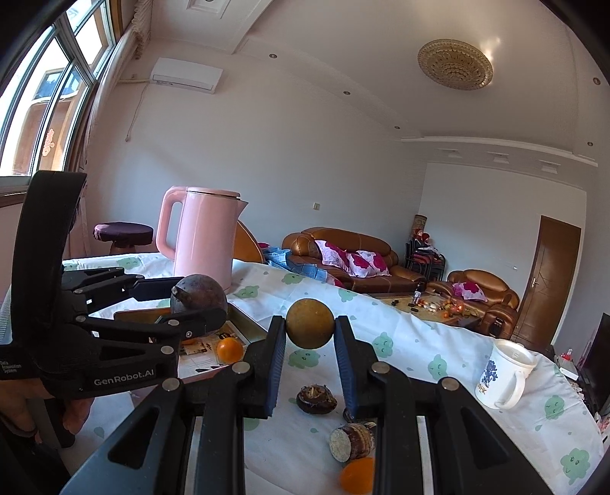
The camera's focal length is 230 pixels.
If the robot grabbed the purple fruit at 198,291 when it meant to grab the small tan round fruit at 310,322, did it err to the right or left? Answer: Left.
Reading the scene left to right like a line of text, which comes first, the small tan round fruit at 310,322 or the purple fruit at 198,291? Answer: The purple fruit.
